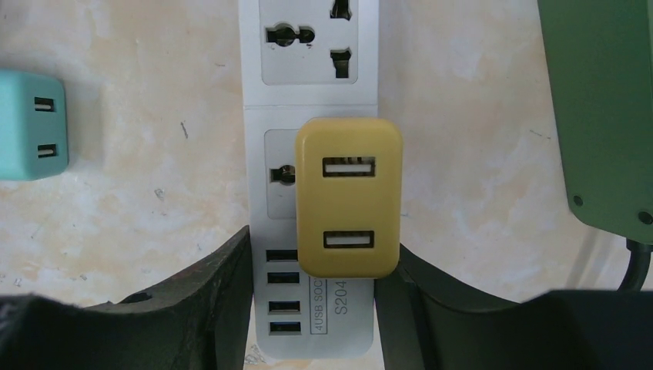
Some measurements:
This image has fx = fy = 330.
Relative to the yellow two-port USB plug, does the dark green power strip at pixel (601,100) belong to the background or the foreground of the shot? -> the background
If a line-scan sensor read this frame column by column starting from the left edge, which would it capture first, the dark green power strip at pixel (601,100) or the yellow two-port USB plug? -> the yellow two-port USB plug
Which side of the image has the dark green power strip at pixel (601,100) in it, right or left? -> right
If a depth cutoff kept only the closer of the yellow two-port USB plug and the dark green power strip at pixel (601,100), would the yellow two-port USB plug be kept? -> yes
